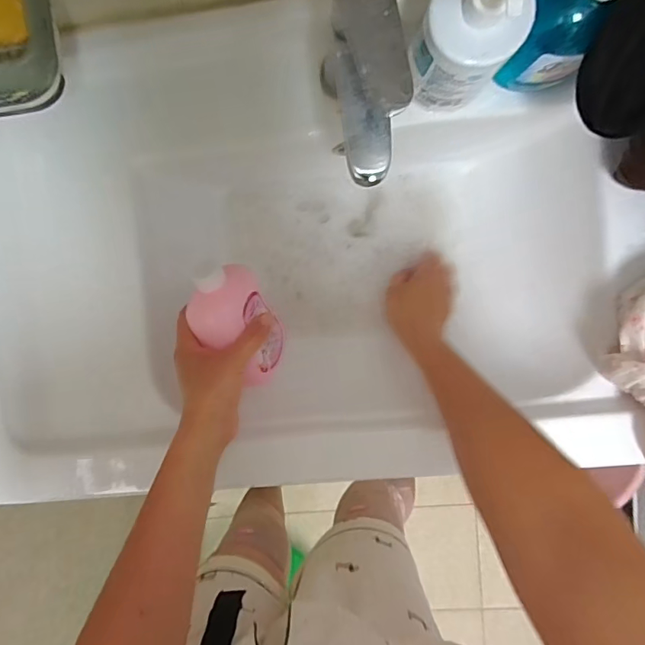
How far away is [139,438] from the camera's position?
2.026 ft

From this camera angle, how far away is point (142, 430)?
0.621 meters

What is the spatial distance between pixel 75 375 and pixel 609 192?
62.1 cm

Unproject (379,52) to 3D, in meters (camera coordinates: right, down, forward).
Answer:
(0.037, -0.191, 0.348)

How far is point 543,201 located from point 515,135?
0.260 feet

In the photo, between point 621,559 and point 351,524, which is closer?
point 621,559

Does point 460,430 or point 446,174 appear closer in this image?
point 460,430

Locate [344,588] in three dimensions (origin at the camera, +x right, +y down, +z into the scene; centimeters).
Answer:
(2.2, 30.3, 52.8)

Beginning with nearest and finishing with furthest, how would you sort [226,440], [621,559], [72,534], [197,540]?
[621,559], [197,540], [226,440], [72,534]

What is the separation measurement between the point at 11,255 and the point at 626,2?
1.953 feet

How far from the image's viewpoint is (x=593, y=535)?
0.968 feet

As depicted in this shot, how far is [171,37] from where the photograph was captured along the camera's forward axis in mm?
475

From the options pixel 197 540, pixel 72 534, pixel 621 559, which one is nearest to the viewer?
pixel 621 559

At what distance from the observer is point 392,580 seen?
58.2 centimetres

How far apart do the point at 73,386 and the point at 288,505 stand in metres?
0.852

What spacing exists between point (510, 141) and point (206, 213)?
1.163ft

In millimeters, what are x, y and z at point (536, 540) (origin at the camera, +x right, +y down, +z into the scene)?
(135, 142, 318)

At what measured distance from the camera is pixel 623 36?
37.9 centimetres

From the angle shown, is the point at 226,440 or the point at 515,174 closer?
the point at 226,440

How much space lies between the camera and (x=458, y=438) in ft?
1.376

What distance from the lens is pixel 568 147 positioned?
52.7 cm

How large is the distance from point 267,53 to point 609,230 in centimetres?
39.3

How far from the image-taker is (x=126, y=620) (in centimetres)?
30.3
